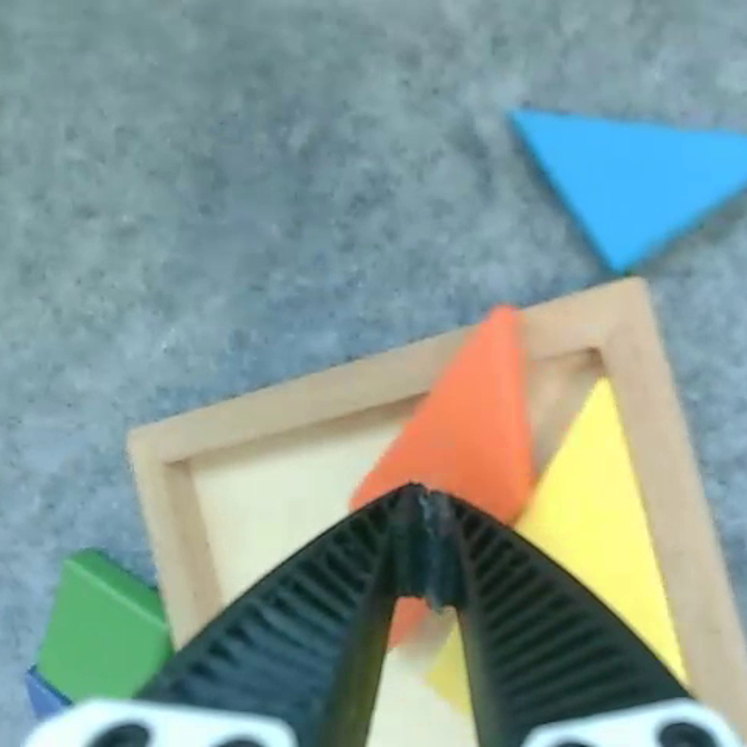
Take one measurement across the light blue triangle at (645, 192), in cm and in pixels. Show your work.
Physical size ~ 2.6 cm
Opposite edges: (638, 261), (653, 124)
Size in the image = sqrt((653 - 638)**2 + (261 - 124)**2) = 138 px
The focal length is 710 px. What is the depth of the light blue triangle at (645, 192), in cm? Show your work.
Depth = focal length * physical size / size in the image = 710 * 2.6 / 138 = 13.4 cm
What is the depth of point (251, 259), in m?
0.188
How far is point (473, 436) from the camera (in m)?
0.149
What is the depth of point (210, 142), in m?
0.193
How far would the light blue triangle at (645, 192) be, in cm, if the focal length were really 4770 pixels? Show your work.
Depth = focal length * physical size / size in the image = 4770 * 2.6 / 138 = 89.9 cm
